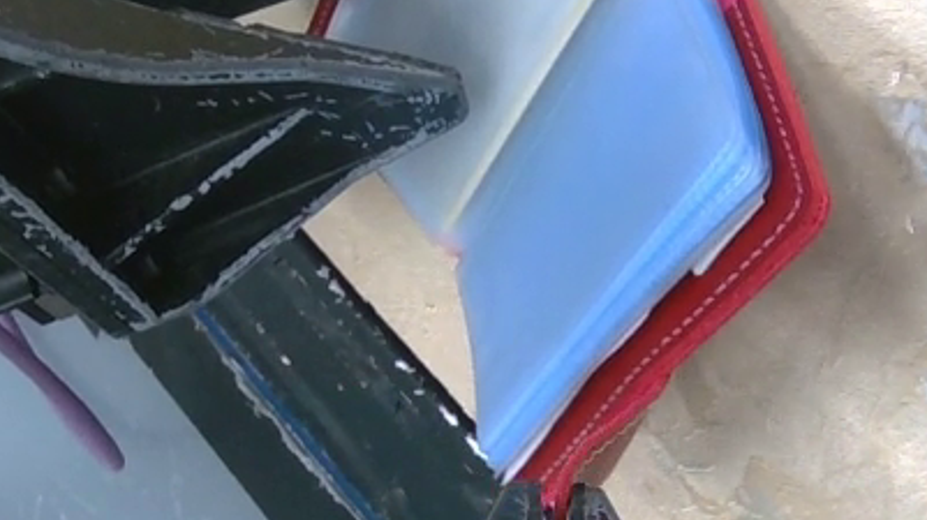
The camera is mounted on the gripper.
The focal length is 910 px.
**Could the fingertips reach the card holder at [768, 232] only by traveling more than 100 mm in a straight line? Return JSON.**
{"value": false}

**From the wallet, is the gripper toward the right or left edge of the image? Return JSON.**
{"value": "left"}

